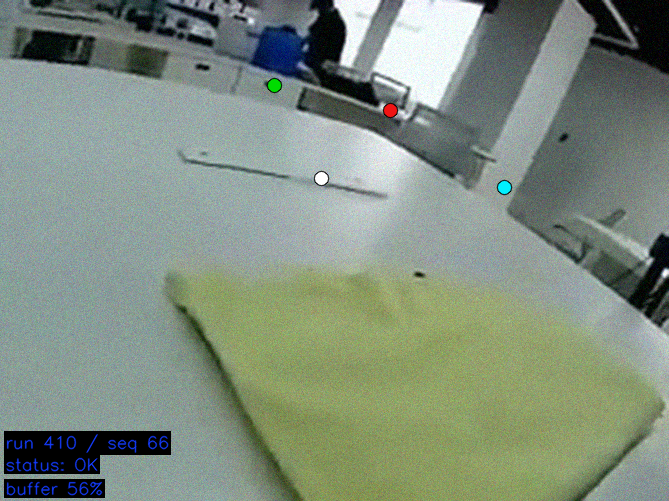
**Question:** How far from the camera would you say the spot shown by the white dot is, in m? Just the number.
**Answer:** 0.62

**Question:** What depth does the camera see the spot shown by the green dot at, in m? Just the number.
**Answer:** 2.52

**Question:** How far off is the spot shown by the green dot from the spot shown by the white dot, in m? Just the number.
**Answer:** 2.09

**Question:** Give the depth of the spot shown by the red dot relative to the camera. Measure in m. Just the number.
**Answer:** 3.26

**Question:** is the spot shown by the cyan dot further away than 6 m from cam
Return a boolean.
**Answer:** false

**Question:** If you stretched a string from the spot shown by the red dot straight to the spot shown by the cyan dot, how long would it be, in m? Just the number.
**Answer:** 1.90

